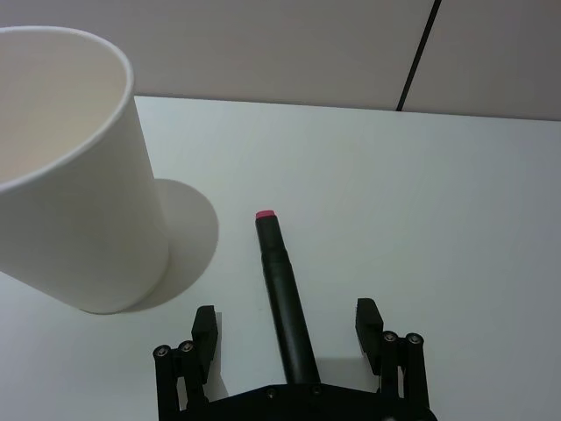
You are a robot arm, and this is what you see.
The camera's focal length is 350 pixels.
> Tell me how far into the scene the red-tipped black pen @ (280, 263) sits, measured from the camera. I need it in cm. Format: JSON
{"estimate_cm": 19}
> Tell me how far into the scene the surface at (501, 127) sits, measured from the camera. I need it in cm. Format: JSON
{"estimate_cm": 27}
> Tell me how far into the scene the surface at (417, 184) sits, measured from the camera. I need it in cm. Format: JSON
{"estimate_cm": 24}
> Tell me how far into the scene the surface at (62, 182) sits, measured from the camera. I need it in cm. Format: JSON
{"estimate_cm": 10}
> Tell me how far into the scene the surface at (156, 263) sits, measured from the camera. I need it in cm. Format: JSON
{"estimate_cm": 19}
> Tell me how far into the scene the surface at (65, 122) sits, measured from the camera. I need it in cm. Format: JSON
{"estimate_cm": 16}
